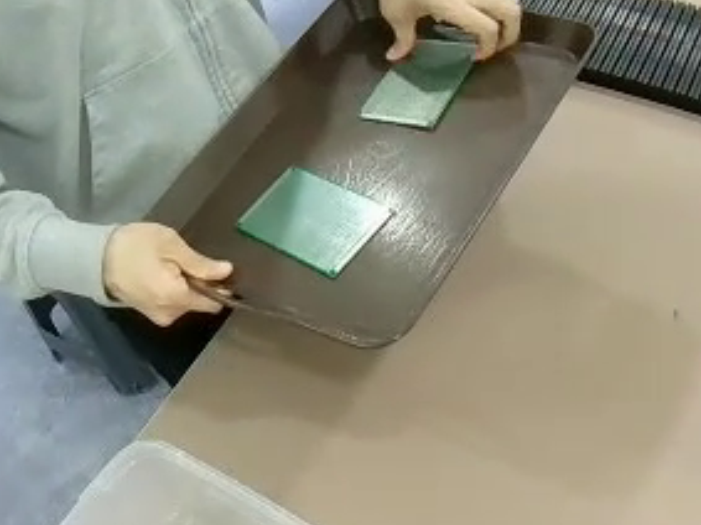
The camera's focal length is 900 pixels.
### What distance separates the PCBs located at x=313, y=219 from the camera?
76.2 centimeters.

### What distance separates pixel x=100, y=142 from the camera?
80.0 centimeters.

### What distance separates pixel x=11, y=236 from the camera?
72.5 centimeters.

